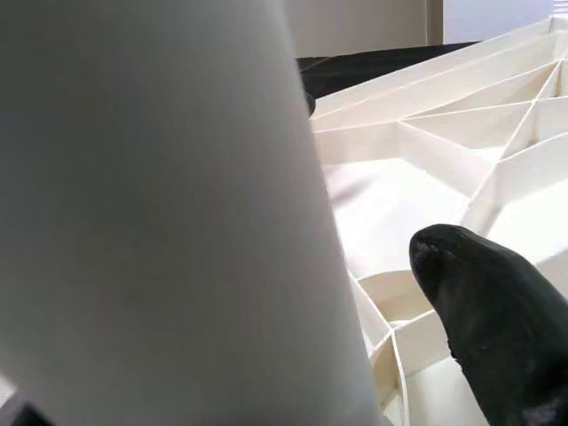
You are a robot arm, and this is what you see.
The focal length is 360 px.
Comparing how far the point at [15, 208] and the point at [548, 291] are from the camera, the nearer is the point at [15, 208].
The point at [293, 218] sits six centimetres from the camera.
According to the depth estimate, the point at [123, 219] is five centimetres from the camera.
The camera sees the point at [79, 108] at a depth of four centimetres.
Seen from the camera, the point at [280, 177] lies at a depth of six centimetres.
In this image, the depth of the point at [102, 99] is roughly five centimetres.
